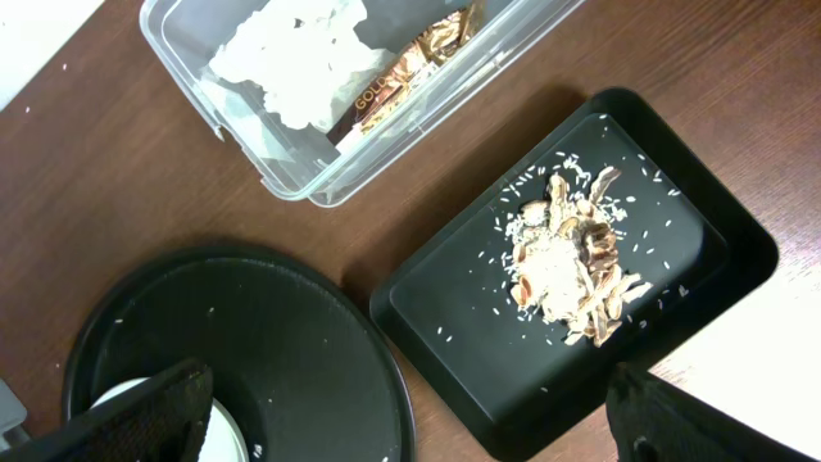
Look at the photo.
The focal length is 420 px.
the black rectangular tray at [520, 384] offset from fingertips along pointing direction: 8.1 in.
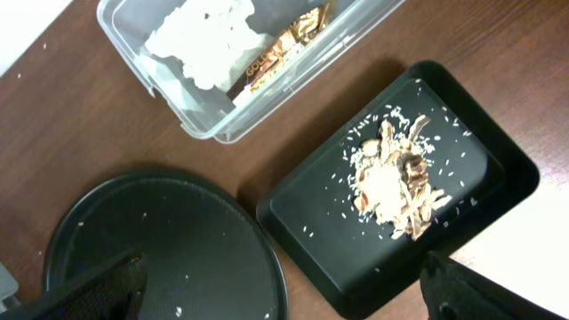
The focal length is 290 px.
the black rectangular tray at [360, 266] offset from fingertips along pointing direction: 8.1 in.
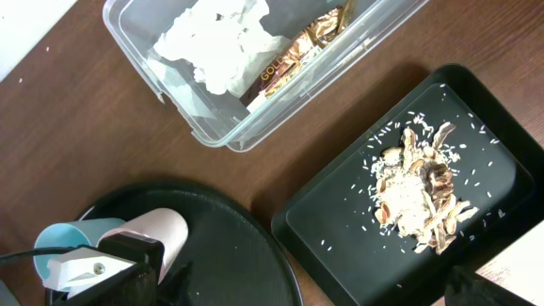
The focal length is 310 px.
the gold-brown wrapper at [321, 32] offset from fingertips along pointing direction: 11.7 in.
